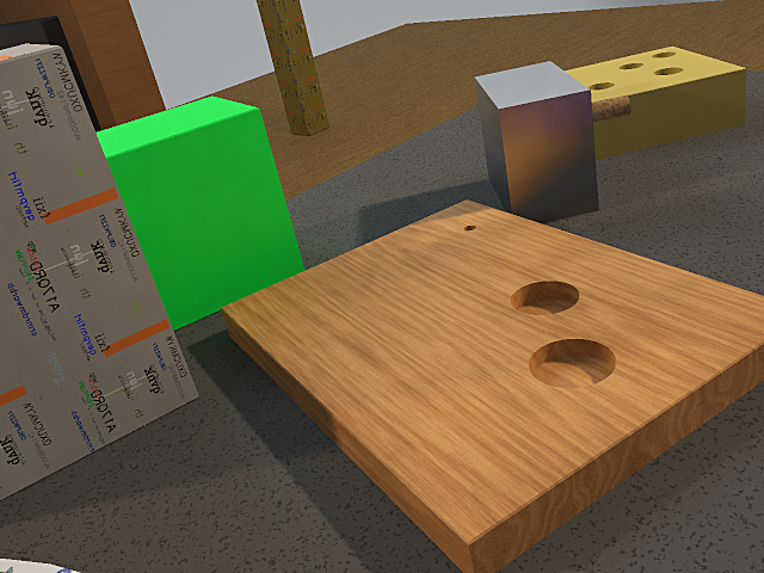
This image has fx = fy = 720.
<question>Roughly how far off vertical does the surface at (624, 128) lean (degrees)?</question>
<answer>0°.</answer>
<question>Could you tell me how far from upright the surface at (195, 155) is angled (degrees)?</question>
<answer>0°.</answer>
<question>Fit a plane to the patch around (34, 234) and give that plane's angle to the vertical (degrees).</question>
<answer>0°.</answer>
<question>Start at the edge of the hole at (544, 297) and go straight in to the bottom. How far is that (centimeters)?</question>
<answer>0.8 centimeters.</answer>
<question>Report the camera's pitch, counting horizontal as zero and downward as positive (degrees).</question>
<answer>27°.</answer>
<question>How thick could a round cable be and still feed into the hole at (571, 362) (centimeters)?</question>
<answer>2.7 centimeters.</answer>
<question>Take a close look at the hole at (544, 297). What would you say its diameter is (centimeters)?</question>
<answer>2.5 centimeters.</answer>
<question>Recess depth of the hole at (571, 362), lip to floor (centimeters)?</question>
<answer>0.7 centimeters.</answer>
